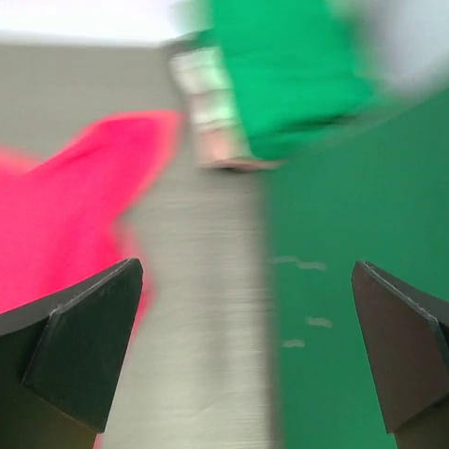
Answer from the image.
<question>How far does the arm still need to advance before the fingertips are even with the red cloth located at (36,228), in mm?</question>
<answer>183 millimeters</answer>
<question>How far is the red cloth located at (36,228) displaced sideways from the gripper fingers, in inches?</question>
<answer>9.8 inches left</answer>
